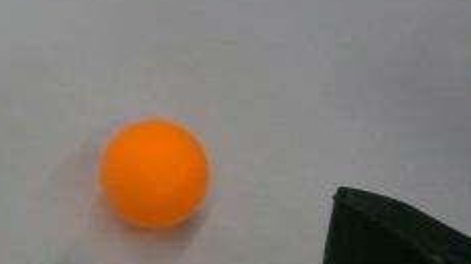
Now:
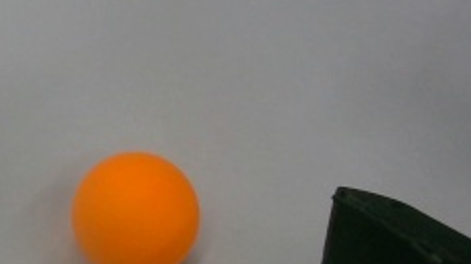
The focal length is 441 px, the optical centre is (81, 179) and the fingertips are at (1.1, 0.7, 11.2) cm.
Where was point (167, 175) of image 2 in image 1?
[183, 140]
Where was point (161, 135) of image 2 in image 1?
[174, 111]
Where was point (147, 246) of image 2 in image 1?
[164, 198]
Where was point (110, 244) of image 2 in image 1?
[133, 196]
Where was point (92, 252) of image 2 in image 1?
[116, 204]
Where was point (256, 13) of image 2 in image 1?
[259, 6]
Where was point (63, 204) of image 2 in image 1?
[92, 164]
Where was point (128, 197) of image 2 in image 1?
[150, 157]
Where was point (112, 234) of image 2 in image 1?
[135, 188]
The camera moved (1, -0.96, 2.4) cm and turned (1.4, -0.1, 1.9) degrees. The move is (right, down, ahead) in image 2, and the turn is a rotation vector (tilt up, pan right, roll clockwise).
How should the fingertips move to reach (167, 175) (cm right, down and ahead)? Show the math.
In image 1: (183, 140)
Lens distortion: small
With the camera's turn undone = (183, 140) rotated by (-1.4, 0.1, -1.9) degrees = (182, 147)
Parallax in y = 147 - 175 = -28 px
Pixels from centre = 147 - 179 = -32 px
Depth = (focal length · move down - pixels from centre · move ahead) / parallax = (441 · (-0.96) - (-32) · 2.4) / (-28) = (-423.36 - (-76.8)) / (-28) = -346.56 / (-28) = 12.4 cm
Right of the camera = (x - centre x) · depth / focal length = (167 - 81) · 12.4 / 441 = 2.4 cm
Down from the camera = (y - centre y) · depth / focal length = (175 - 179) · 12.4 / 441 = -0.1 cm
From the fingertips = (right, down, depth) - fingertips = (2.4, -0.1, 12.4) - (1.1, 0.7, 11.2) = (1.3, -0.8, 1.2) cm
Would the fingertips close on that exact spot? maybe
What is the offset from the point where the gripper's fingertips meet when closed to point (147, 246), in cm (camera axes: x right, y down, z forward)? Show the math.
In image 1: (164, 198)
Lens distortion: small
With the camera's turn undone = (164, 198) rotated by (-1.4, 0.1, -1.9) degrees = (166, 206)
Parallax in y = 206 - 246 = -40 px
Pixels from centre = 206 - 179 = 27 px
Depth = (focal length · move down - pixels from centre · move ahead) / parallax = (441 · (-0.96) - 27 · 2.4) / (-40) = (-423.36 - 64.8) / (-40) = -488.16 / (-40) = 12.2 cm
Right of the camera = (x - centre x) · depth / focal length = (147 - 81) · 12.2 / 441 = 1.8 cm
Down from the camera = (y - centre y) · depth / focal length = (246 - 179) · 12.2 / 441 = 1.9 cm
From the fingertips = (right, down, depth) - fingertips = (1.8, 1.9, 12.2) - (1.1, 0.7, 11.2) = (0.7, 1.2, 1.0) cm
Would the fingertips close on that exact spot? maybe
